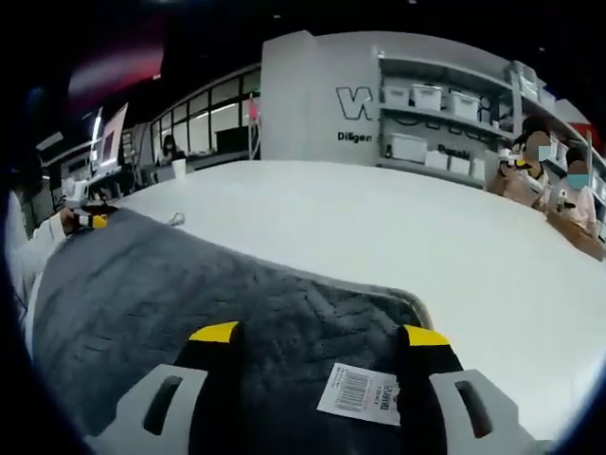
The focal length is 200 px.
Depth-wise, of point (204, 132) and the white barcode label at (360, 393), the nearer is the white barcode label at (360, 393).
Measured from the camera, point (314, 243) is 22 cm away.
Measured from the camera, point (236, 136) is 298 cm away.
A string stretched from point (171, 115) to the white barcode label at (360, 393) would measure 669 cm.
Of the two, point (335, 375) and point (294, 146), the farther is point (294, 146).
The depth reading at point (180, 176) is 74 cm.
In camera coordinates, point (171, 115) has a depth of 393 cm.
